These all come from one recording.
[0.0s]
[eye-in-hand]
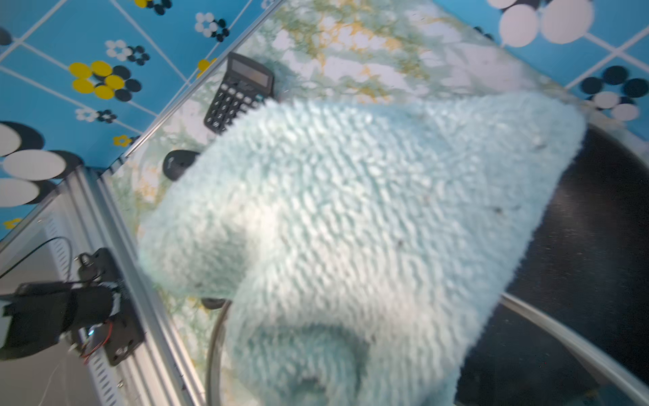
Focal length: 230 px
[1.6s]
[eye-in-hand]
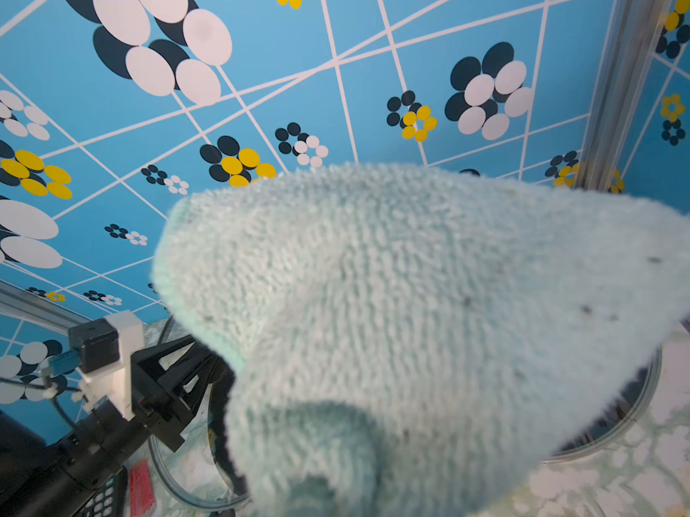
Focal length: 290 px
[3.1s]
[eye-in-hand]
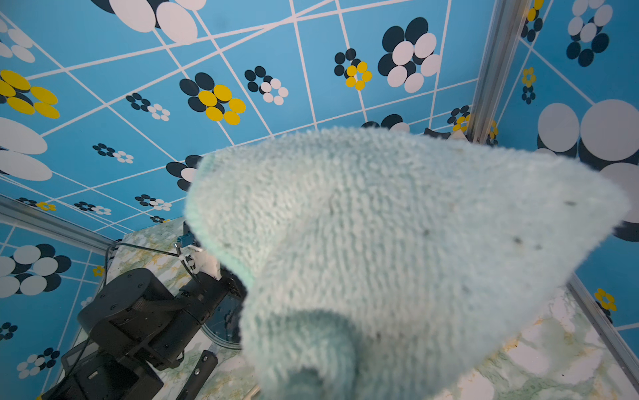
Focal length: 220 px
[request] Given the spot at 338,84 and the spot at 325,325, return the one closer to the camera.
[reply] the spot at 325,325
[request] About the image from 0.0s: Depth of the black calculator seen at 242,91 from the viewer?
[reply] 427 mm
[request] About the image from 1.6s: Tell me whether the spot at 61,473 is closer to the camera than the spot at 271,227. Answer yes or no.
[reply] no
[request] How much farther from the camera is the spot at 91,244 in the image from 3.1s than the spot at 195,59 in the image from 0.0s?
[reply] 237 mm
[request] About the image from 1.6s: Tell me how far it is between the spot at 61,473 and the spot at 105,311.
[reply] 624 mm
